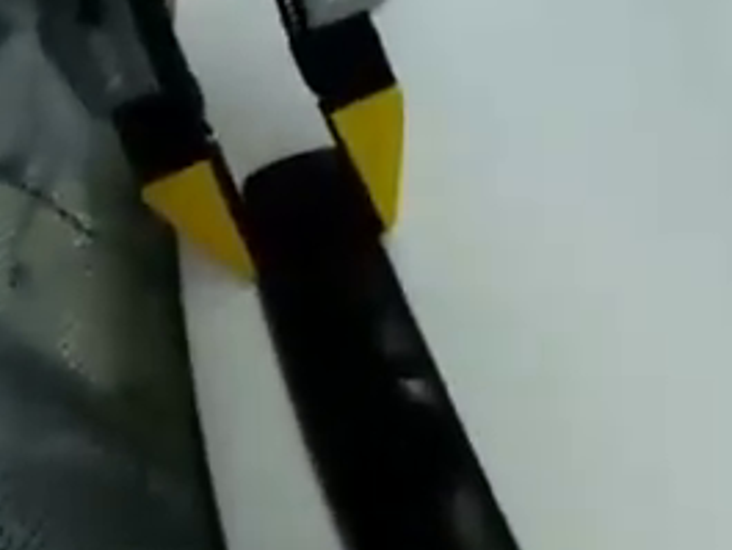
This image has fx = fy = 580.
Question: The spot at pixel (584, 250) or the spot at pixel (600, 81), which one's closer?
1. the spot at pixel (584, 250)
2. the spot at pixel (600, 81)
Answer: 1

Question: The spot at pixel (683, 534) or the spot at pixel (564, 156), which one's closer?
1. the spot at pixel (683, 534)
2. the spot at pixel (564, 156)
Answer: 1

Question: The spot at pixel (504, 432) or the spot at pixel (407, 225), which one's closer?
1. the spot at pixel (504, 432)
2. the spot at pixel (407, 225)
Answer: 1

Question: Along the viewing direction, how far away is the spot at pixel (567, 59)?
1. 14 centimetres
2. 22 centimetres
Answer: 2

